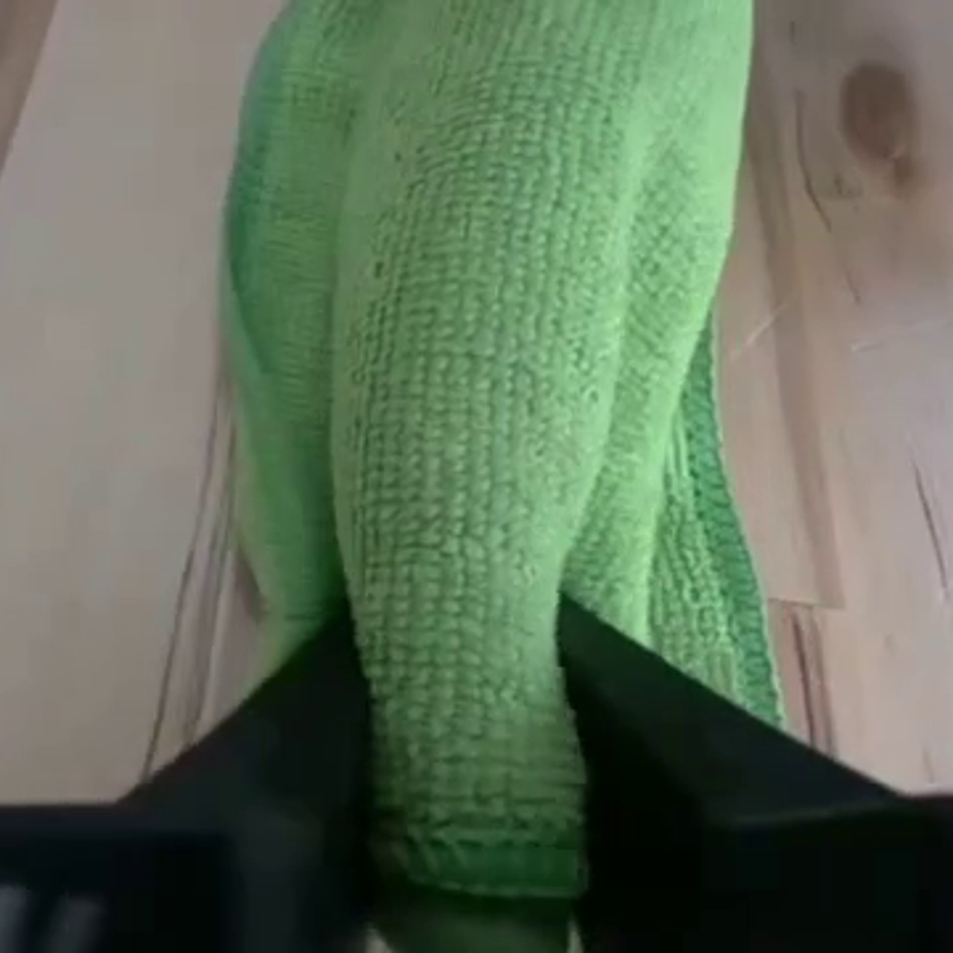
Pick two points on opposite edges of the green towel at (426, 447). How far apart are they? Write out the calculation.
True span ~ 6.6 cm
Edge pixels: (242, 455), (715, 437)
Apparent span = sqrt((715 - 242)**2 + (455 - 437)**2) = 473 px
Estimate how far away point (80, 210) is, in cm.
12.1
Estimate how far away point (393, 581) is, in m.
0.081
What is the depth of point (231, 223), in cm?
11.9
